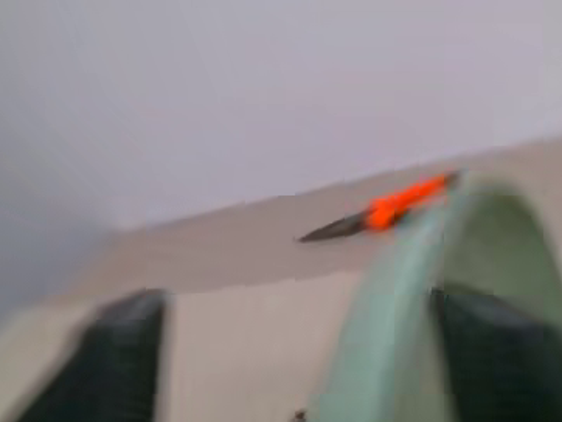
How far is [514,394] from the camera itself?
0.243 ft

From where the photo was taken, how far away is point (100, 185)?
830 millimetres

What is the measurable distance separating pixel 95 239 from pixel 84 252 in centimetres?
3.5

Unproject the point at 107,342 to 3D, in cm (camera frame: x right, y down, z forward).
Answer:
(-2.2, 1.7, 7.6)

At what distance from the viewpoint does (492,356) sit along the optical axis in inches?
3.14

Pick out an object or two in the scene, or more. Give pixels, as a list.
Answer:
- plate (416,411)

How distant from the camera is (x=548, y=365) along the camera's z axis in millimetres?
73

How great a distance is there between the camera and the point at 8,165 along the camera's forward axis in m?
0.858

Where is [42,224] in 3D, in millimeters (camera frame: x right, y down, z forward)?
(-354, 19, 891)

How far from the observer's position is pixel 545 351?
0.249ft

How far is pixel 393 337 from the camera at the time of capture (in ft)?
0.320

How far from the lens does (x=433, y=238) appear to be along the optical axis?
11.2 cm

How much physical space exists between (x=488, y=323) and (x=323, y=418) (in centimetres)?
2.7
